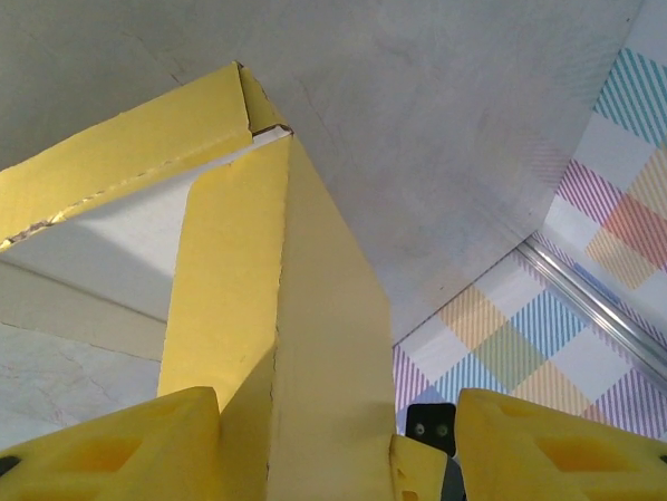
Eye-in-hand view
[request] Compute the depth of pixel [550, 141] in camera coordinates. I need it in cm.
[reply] Around 47.8 cm.
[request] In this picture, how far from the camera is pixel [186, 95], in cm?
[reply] Around 12.2 cm.
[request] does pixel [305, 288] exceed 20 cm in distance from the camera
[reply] No.
